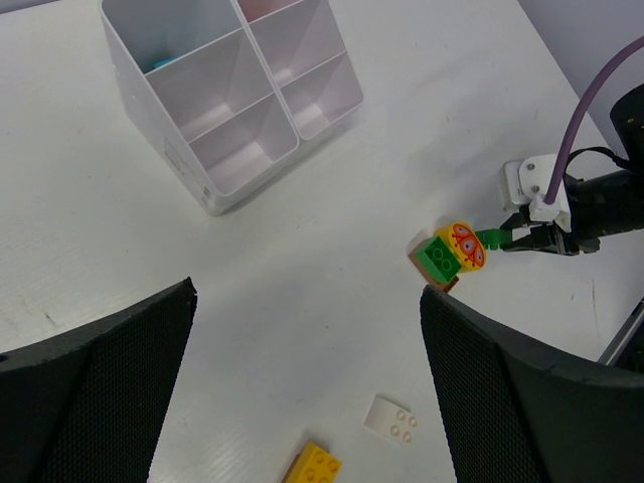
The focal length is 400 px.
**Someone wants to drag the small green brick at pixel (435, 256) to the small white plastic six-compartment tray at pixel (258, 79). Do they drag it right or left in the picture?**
left

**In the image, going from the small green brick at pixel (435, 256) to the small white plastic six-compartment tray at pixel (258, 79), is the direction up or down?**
up

